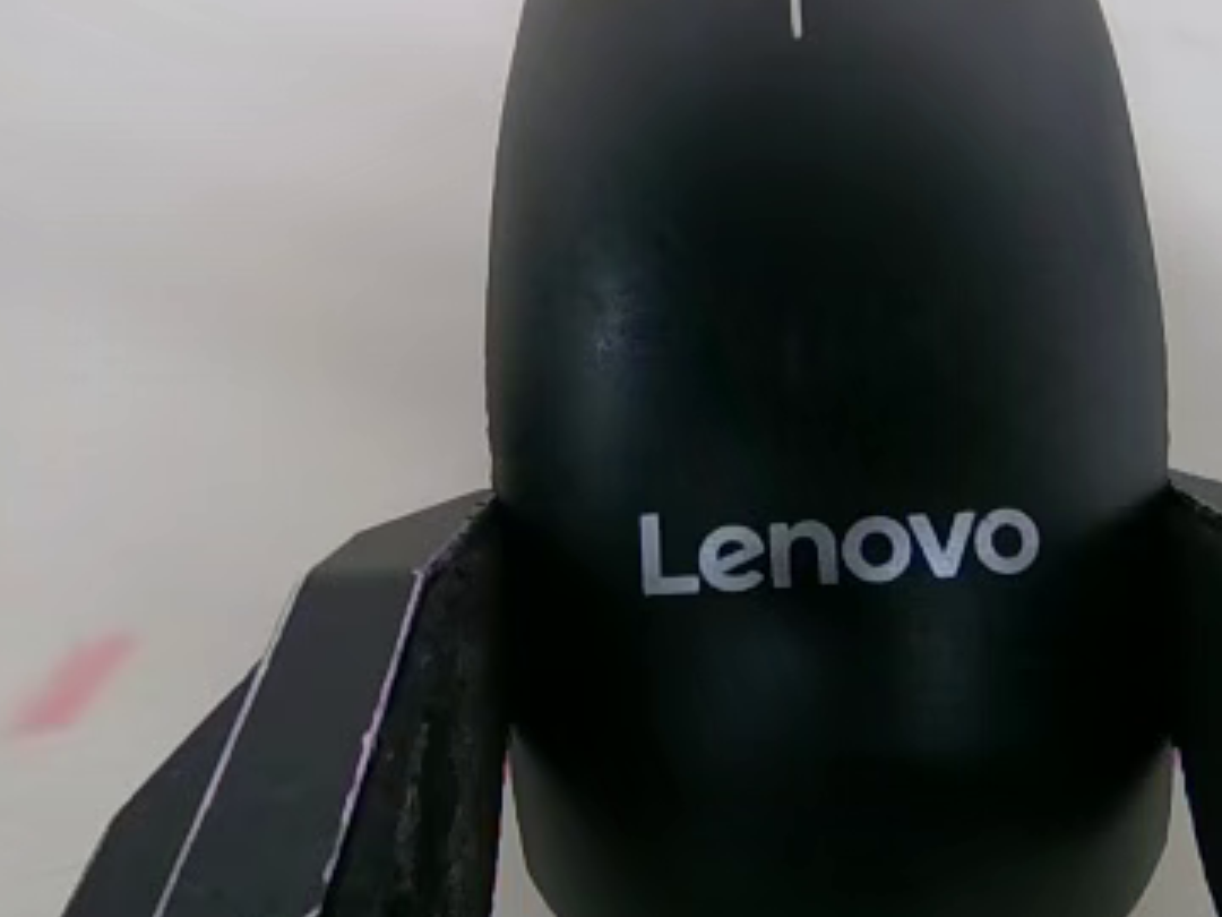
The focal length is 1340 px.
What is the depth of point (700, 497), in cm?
8.5
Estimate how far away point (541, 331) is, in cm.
9.6
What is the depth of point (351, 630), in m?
0.071
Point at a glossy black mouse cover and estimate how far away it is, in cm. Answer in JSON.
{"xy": [833, 368], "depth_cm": 8.5}
